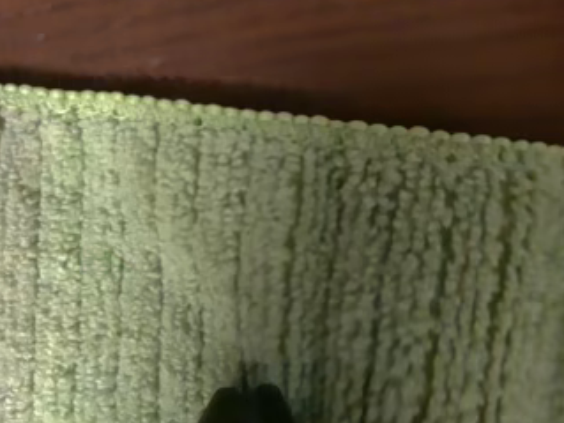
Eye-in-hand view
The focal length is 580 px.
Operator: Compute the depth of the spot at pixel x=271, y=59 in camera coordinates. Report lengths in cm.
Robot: Roughly 9.3 cm.
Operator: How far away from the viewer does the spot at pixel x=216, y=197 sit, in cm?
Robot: 9.4 cm from the camera.
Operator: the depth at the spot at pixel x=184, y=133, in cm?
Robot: I'd say 9.4 cm.
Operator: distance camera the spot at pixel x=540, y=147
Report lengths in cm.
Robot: 8.8 cm or so.
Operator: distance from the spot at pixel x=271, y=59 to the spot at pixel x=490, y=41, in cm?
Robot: Estimated: 3.4 cm.
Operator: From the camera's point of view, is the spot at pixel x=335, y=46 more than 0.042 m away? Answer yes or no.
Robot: Yes
